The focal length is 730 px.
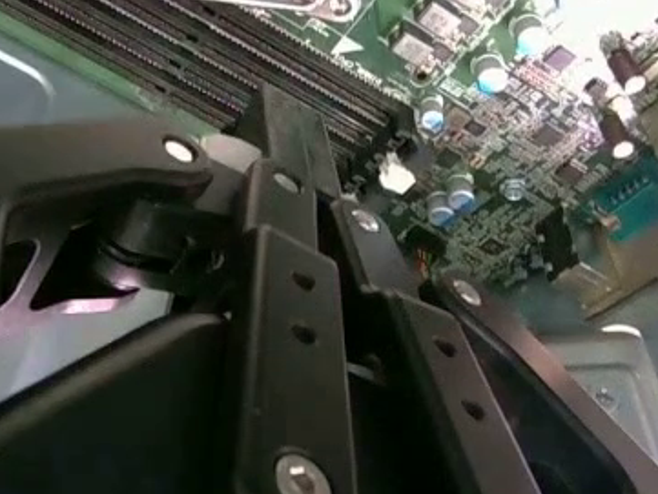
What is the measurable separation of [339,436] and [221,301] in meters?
0.03

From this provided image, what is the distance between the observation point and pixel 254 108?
6.08 inches

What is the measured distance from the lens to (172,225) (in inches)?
4.29

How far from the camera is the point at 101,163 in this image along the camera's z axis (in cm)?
9.9

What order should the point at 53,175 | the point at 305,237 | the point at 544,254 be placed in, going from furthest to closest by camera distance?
the point at 544,254 > the point at 305,237 > the point at 53,175

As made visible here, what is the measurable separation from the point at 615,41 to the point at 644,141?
0.04 meters

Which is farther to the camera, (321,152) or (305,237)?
(321,152)

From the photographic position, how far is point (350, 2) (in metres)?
0.19

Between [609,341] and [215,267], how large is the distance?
0.484 feet

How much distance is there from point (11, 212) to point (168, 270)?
3.4 centimetres

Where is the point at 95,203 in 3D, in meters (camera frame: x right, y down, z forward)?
(-0.033, -0.006, 0.098)

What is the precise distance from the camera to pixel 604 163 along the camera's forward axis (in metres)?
0.23

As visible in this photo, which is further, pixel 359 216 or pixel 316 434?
pixel 359 216

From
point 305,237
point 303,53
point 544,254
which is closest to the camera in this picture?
point 305,237

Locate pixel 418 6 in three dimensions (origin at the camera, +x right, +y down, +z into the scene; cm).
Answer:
(2.4, -6.4, 19.3)

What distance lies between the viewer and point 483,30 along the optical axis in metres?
0.20

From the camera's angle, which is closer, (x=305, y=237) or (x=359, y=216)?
(x=305, y=237)

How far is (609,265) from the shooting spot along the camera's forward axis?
9.35 inches

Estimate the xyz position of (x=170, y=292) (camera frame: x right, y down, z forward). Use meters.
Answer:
(-0.026, 0.007, 0.115)

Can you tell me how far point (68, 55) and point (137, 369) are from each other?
15.6cm

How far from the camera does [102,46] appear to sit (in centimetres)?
20.2

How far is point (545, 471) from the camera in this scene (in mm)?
109

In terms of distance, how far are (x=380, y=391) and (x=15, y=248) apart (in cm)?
5.1
